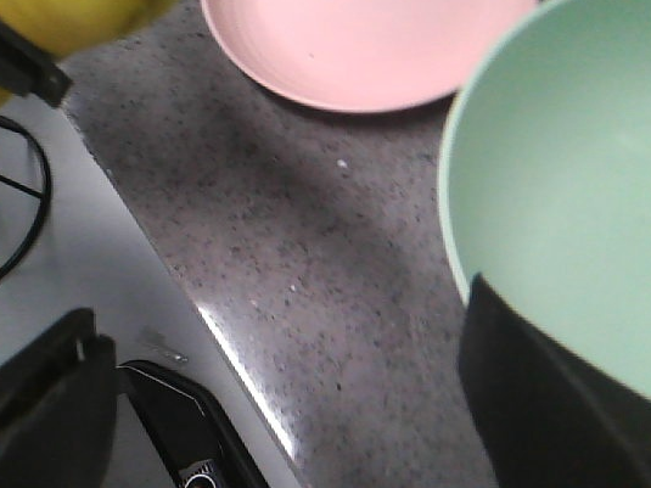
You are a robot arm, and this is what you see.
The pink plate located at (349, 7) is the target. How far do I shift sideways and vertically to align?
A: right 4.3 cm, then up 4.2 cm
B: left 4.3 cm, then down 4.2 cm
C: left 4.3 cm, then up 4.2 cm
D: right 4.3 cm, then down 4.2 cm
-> A
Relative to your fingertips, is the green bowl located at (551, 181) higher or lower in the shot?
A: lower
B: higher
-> B
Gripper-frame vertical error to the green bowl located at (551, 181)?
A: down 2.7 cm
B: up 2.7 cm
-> A
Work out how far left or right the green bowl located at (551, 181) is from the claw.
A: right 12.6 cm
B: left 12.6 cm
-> A
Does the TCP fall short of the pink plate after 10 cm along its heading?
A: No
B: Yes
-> B
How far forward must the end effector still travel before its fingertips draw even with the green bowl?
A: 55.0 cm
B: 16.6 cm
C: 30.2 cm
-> B
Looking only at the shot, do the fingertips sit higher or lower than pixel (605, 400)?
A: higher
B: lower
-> A
